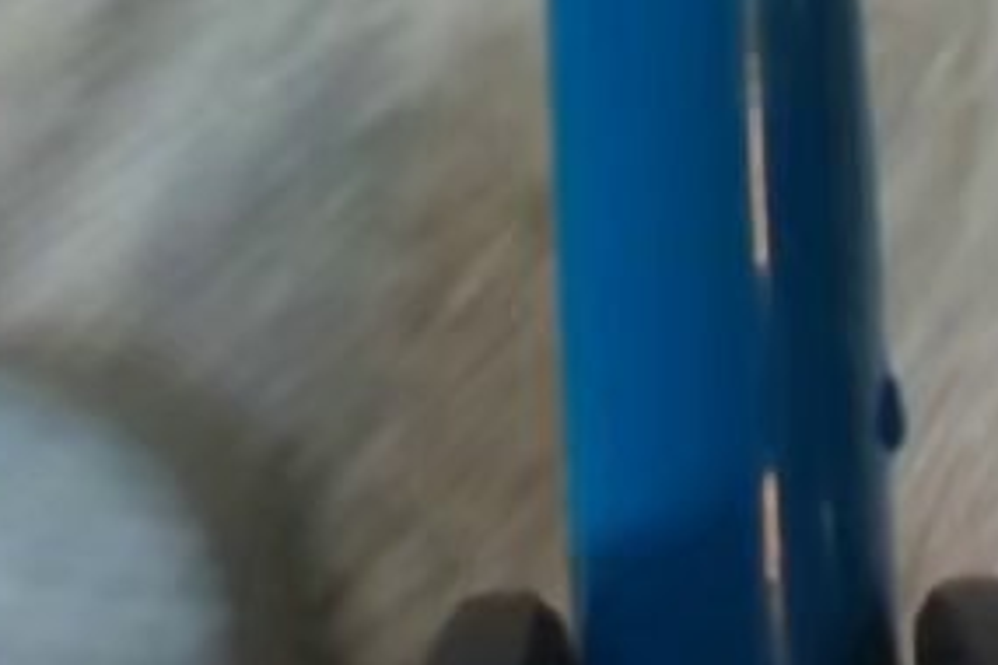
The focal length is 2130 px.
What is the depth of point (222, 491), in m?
0.18
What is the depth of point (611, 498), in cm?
9.9
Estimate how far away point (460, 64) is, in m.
0.19
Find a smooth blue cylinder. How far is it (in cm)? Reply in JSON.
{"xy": [730, 393], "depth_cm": 9.9}
